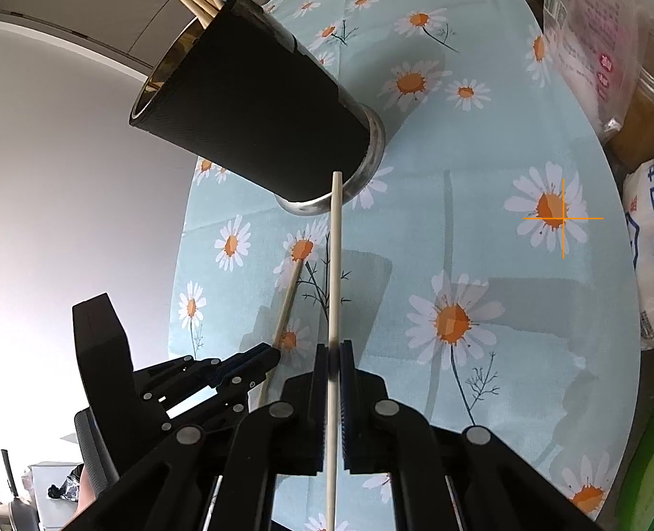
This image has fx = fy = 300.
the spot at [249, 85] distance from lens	13.0 centimeters
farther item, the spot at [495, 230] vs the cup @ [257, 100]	the spot at [495, 230]
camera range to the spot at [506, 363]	14.3 centimeters
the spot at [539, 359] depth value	13.2 centimeters
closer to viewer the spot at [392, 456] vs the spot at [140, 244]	the spot at [392, 456]
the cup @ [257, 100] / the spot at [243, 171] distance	6.7 centimeters
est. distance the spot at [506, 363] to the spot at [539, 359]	2.1 centimeters
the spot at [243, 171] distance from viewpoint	19.9 centimeters
